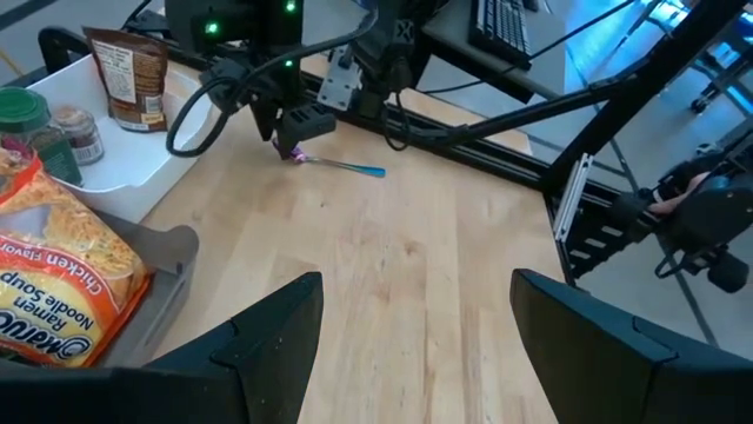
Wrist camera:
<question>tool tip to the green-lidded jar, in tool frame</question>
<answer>left by 0.305 m, up by 0.015 m, forward by 0.225 m</answer>
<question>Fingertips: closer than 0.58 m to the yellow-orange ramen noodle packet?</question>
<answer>yes</answer>
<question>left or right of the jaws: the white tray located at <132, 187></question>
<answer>left</answer>
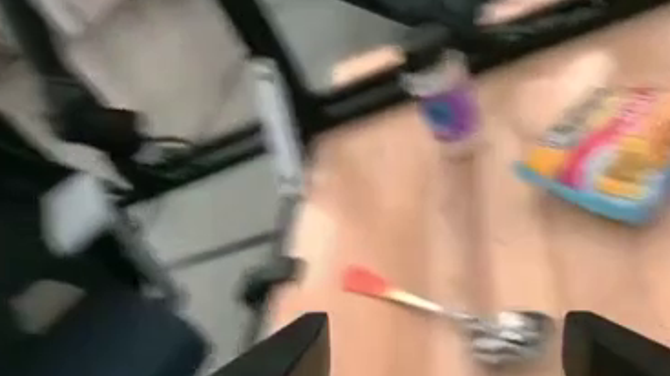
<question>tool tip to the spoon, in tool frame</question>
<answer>right by 0.058 m, down by 0.120 m, forward by 0.199 m</answer>
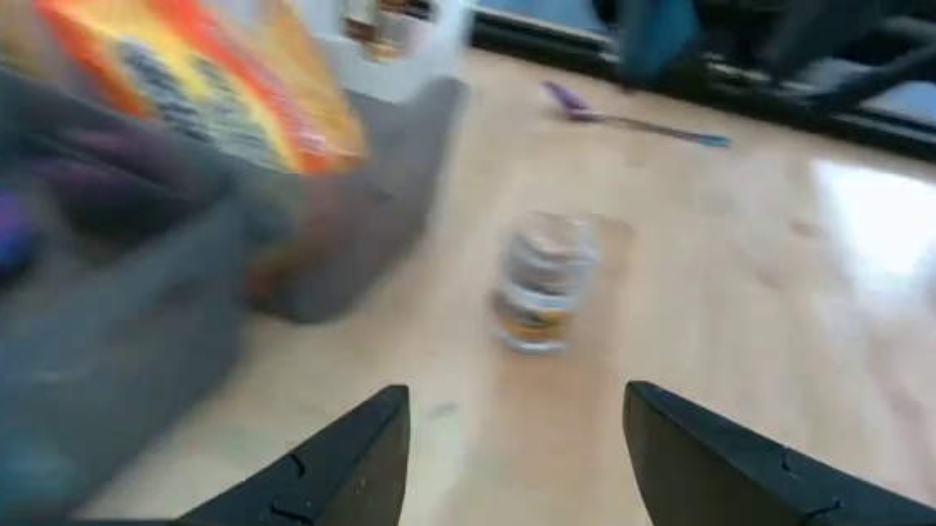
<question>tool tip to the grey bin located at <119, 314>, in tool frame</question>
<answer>left by 0.107 m, up by 0.001 m, forward by 0.045 m</answer>
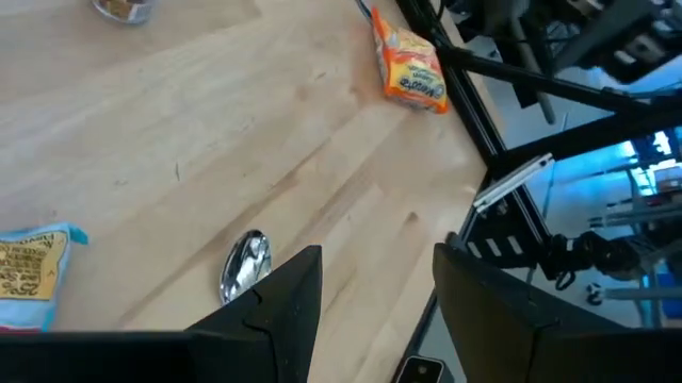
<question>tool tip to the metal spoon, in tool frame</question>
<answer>left by 0.081 m, down by 0.080 m, forward by 0.123 m</answer>
